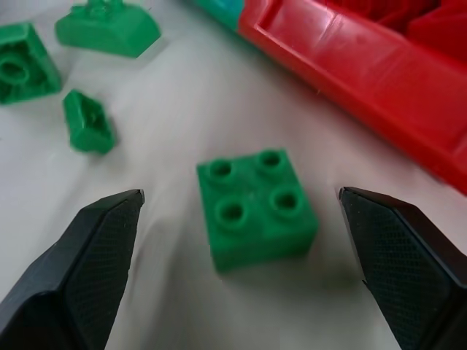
Query: How wide does the hand have to open to take the square block, in millimetres?
Result: 30
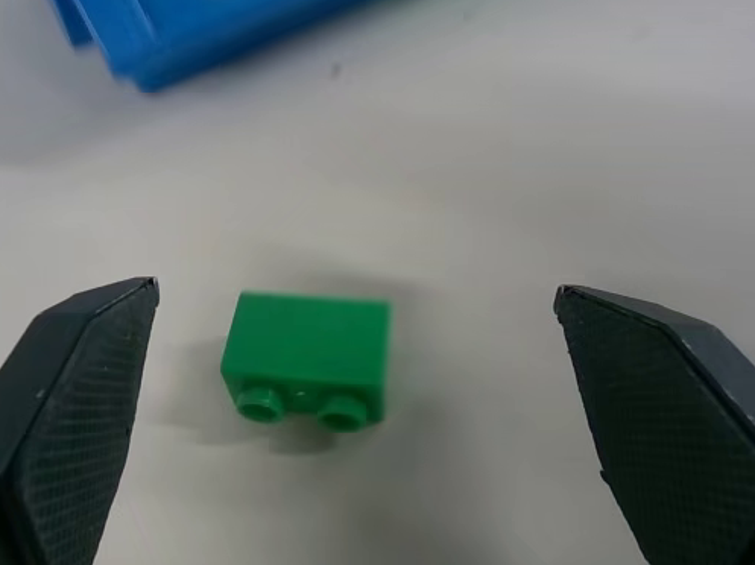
Query: How wide does the hand have to open to take the two-stud brick, in millimetres?
Result: 30
